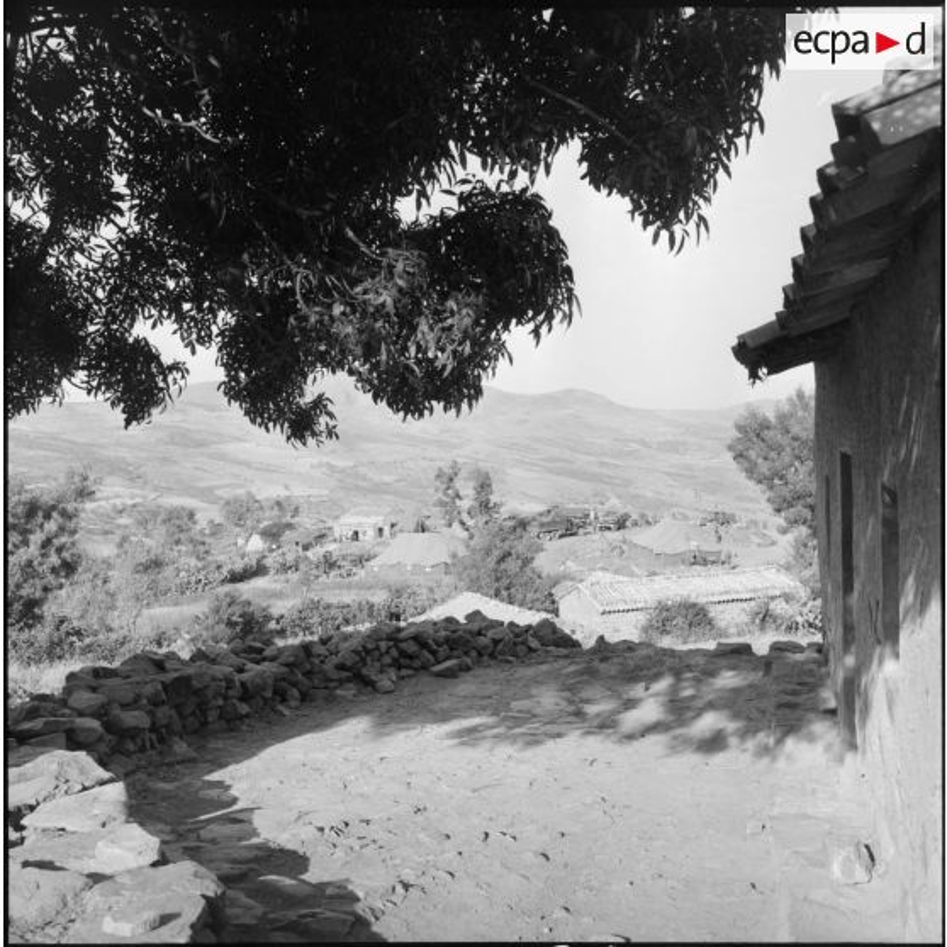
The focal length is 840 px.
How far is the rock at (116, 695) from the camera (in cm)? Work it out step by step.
Edges: (99, 693), (136, 693)
Real size ≈ 32.7 cm
Size in pixels = 136 − 99 = 37 px
Distance from the camera = focal length × real size ÷ size in pixels = 840 × 32.7 ÷ 37 = 742.4 cm
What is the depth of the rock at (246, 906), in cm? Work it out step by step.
Edges: (224, 908), (264, 908)
Real size ≈ 17.3 cm
Size in pixels = 264 − 224 = 40 px
Distance from the camera = focal length × real size ÷ size in pixels = 840 × 17.3 ÷ 40 = 363.3 cm
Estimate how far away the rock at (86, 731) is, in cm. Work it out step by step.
Edges: (67, 732), (104, 732)
Real size ≈ 28.5 cm
Size in pixels = 104 − 67 = 37 px
Distance from the camera = focal length × real size ÷ size in pixels = 840 × 28.5 ÷ 37 = 647.0 cm
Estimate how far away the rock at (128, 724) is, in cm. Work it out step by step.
Edges: (106, 722), (151, 723)
Real size ≈ 36.8 cm
Size in pixels = √((151 − 106)² + (723 − 722)²) = 45 px
Distance from the camera = focal length × real size ÷ size in pixels = 840 × 36.8 ÷ 45 = 686.9 cm
